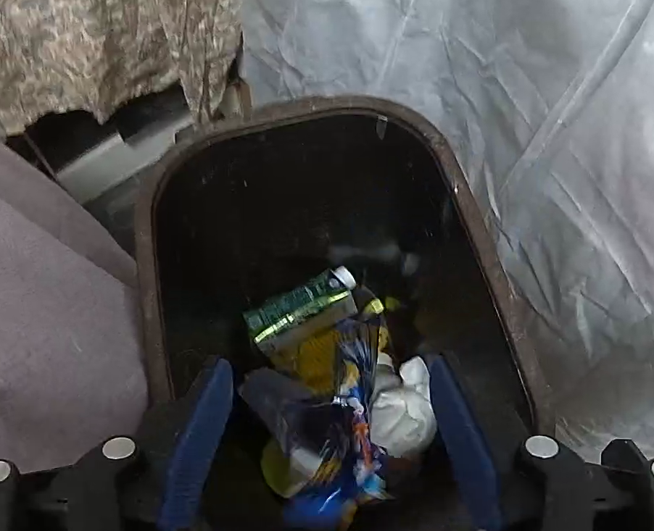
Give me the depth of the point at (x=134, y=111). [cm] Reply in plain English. The z-distance from the camera to the point at (x=134, y=111) is 78.8 cm.
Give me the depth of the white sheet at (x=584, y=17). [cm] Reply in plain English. The z-distance from the camera to the white sheet at (x=584, y=17) is 19.4 cm.
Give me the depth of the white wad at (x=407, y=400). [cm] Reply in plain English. The z-distance from the camera to the white wad at (x=407, y=400) is 39.9 cm.
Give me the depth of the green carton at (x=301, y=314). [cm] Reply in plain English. The z-distance from the camera to the green carton at (x=301, y=314) is 49.7 cm.
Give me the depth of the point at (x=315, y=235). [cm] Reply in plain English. The z-distance from the camera to the point at (x=315, y=235) is 44.2 cm.
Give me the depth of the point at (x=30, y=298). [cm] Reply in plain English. The z-distance from the camera to the point at (x=30, y=298) is 14.5 cm.
